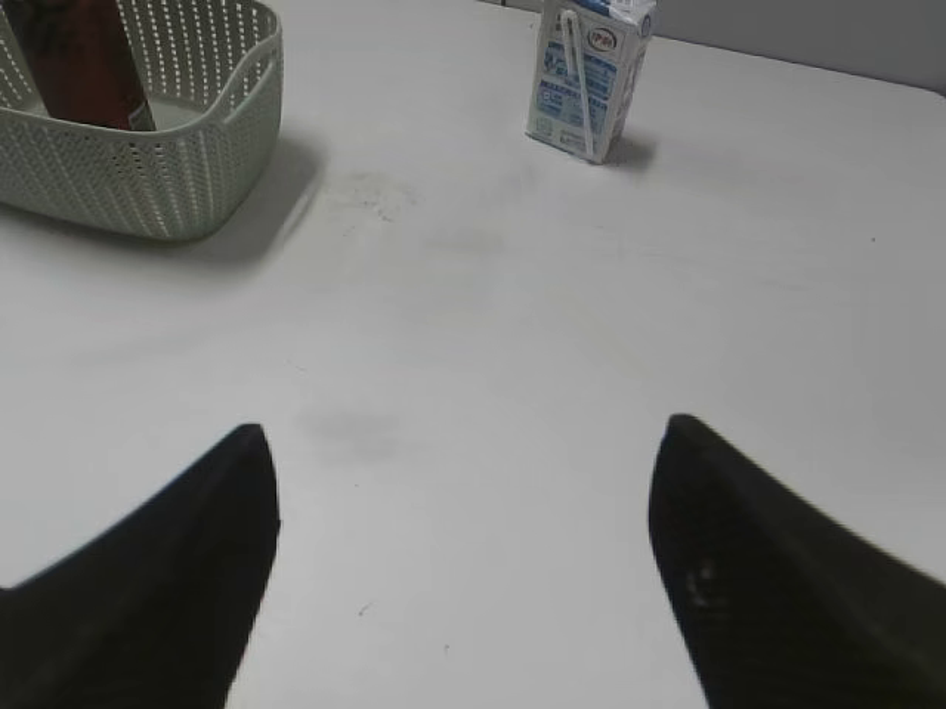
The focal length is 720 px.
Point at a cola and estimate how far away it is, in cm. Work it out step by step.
Pixel: (82, 59)
Endpoints: (32, 79), (129, 48)
Span in the image = sqrt((129 - 32)^2 + (79 - 48)^2) = 102 px
Actual span: about 5.3 cm
Depth = focal length * actual span / span in the image = 720 * 5.3 / 102 = 37.4 cm
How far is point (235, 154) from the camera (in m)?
0.408
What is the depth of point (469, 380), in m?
0.391
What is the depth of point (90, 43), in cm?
37.7
